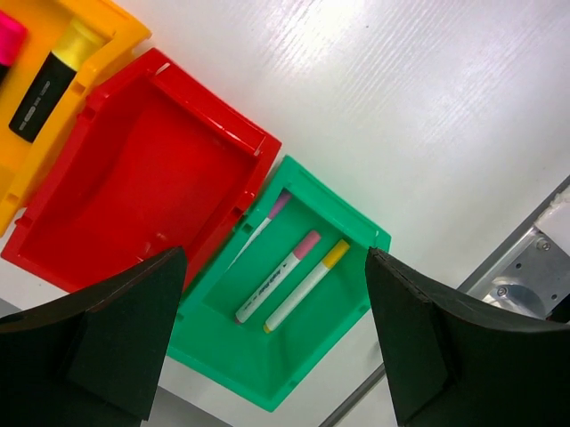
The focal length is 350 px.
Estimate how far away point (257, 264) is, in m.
0.337
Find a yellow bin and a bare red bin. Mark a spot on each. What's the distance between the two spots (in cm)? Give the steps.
Yellow bin: pixel (27, 162), depth ≈ 22.6 cm
Bare red bin: pixel (161, 166), depth ≈ 30.7 cm
Difference in the image plane ≈ 6.0 cm
Depth difference = 30.7 − 22.6 = 8.1 cm
Total distance = √(difference in the image plane² + depth difference²) = √(6.0² + 8.1²) = 10.1 cm
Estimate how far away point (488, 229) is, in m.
0.348
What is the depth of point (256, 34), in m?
0.282
